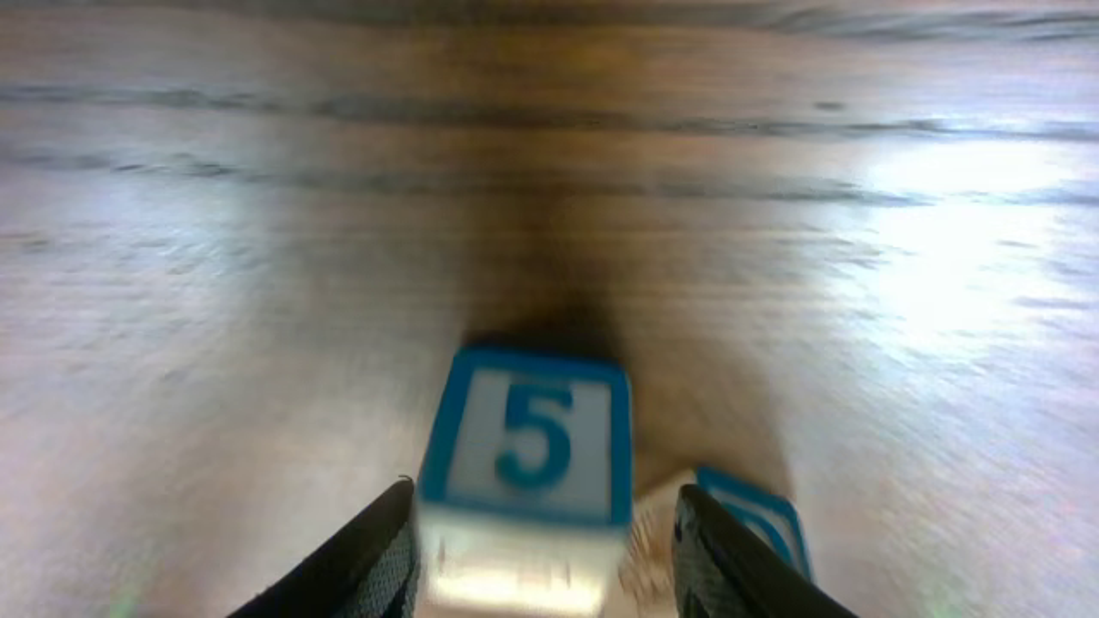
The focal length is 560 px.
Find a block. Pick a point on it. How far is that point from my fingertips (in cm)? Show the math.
Where the fingertips would meet: pixel (543, 511), depth ≈ 9.5 cm
Block: pixel (524, 500), depth ≈ 7.4 cm
Forward = object depth − fingertip depth = 7.4 − 9.5 = -2.1 cm
Right of the fingertips ≈ -0.2 cm
Down from the fingertips ≈ -0.9 cm
Distance = √(forward² + right² + down²) = √((-2.1)² + (-0.2)² + (-0.9)²) = 2.3 cm
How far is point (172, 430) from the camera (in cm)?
12.4
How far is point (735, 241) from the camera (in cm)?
7.7
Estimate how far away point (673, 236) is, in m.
0.078
